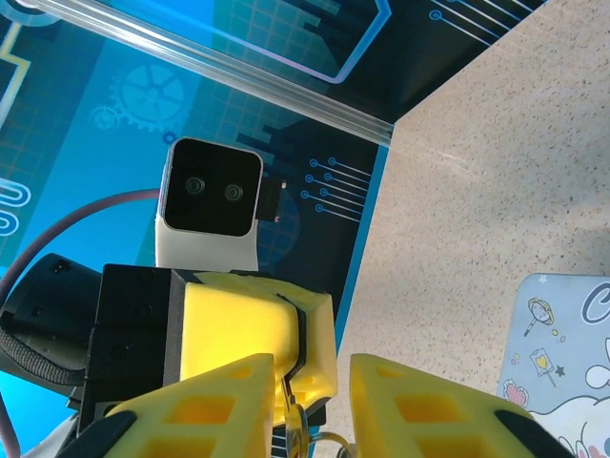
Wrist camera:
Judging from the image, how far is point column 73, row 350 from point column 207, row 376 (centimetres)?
~16.6 cm.
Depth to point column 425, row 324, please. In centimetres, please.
~46.6 cm.
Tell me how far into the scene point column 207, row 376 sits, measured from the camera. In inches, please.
~3.0 in.
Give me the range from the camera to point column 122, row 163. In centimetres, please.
~70.6 cm.
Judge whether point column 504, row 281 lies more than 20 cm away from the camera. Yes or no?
Yes.
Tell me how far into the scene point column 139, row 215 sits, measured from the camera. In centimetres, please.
~70.4 cm.
